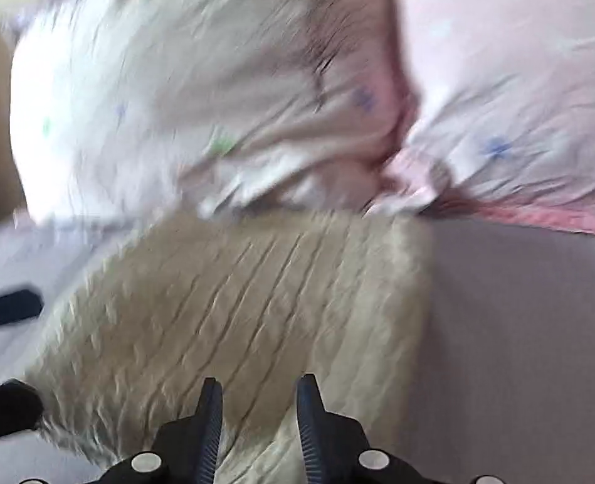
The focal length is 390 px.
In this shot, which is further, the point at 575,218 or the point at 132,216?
the point at 132,216

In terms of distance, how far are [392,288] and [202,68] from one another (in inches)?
9.99

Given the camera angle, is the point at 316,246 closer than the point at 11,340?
Yes

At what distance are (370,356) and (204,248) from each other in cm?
12.6

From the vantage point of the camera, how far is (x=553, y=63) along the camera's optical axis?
216mm

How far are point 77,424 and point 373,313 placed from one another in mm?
163

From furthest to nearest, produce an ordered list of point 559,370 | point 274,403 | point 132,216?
1. point 132,216
2. point 559,370
3. point 274,403

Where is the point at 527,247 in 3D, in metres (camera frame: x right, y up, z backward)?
(0.191, 0.001, -0.280)

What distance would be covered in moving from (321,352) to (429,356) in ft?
0.254

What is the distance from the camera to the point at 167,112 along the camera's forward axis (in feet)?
1.113

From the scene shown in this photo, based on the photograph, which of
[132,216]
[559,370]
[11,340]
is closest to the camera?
[559,370]

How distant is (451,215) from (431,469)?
228 millimetres

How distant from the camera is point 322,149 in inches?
13.07

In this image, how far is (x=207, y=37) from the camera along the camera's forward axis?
1.005ft

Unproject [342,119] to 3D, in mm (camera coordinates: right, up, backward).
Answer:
(41, 108, -329)

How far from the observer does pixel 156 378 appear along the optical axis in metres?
0.166

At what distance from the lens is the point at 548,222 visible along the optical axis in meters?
0.291

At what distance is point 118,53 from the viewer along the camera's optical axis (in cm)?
32.4

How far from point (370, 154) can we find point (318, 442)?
298 mm

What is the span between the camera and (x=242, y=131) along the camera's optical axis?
1.105 ft

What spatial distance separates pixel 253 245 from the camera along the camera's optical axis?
24.2 cm

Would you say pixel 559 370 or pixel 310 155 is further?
pixel 310 155

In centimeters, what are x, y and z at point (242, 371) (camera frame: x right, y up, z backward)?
(-2.5, -5.9, -17.0)
